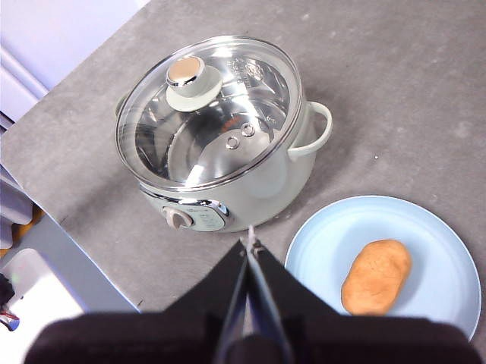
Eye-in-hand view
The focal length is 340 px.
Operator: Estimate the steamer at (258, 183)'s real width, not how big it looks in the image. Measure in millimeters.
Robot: approx. 228mm
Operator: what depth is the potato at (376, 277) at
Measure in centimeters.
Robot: approx. 34.1cm
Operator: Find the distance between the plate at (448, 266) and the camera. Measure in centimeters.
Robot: approx. 37.5cm
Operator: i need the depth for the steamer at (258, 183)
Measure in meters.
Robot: approx. 0.376m
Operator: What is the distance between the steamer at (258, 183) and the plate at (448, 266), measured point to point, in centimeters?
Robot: approx. 22.6cm
